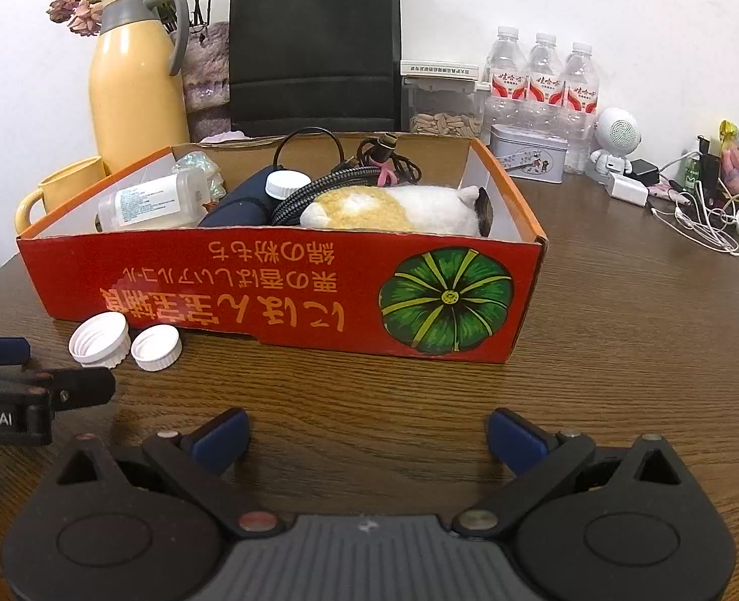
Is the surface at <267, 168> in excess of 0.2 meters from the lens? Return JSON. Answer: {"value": true}
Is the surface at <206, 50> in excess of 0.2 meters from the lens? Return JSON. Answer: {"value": true}
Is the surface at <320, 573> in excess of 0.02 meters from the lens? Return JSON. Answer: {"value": true}
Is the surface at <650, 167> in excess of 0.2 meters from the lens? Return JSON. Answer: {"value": true}
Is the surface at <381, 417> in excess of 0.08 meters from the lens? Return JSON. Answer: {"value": true}
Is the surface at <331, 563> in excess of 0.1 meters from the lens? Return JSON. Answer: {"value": false}
